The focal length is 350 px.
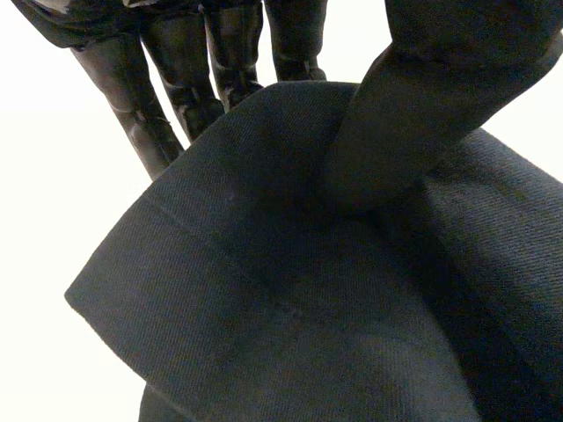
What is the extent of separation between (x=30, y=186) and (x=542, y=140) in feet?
3.14

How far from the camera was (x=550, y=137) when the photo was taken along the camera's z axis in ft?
2.43

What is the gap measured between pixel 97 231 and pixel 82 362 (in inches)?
7.66

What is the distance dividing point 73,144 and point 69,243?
145 millimetres

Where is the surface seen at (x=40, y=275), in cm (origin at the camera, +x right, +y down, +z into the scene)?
(-34.7, 8.9, 49.2)

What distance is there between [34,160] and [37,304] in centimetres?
20.6

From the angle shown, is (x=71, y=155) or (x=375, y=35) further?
(x=375, y=35)

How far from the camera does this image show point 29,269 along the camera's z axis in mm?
488

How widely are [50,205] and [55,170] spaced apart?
5.0 centimetres

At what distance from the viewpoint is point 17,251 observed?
0.48 meters

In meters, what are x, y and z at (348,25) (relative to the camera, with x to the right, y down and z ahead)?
(0.118, -0.337, 0.611)

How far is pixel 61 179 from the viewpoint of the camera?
1.634 feet

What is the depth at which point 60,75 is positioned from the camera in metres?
0.49

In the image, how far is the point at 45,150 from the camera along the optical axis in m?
0.49

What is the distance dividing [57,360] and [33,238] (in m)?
0.18

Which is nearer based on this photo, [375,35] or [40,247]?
[40,247]

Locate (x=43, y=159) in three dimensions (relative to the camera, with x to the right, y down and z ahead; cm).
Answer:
(-34.3, -7.8, 49.1)

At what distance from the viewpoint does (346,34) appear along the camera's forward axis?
61.0 centimetres

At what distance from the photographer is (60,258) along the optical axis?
1.631ft

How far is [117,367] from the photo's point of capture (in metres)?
0.52

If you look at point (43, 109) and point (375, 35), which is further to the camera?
point (375, 35)
